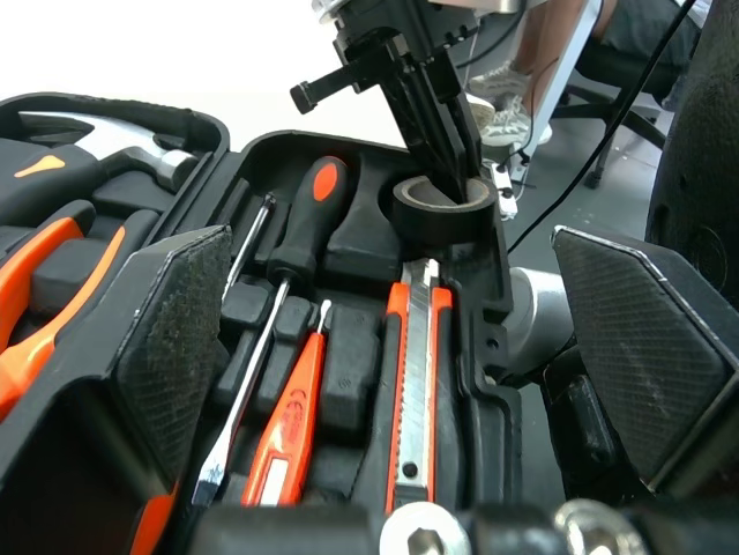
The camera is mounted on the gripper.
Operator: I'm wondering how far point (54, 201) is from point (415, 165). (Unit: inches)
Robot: 7.1 inches
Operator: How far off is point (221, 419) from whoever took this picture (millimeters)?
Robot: 161 millimeters
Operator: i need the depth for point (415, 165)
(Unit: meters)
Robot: 0.252 meters
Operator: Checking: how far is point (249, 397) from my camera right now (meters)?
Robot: 0.164 meters
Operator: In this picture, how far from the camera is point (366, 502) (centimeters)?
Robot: 14.5 centimeters
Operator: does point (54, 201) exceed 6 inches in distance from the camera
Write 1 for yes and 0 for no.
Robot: 1
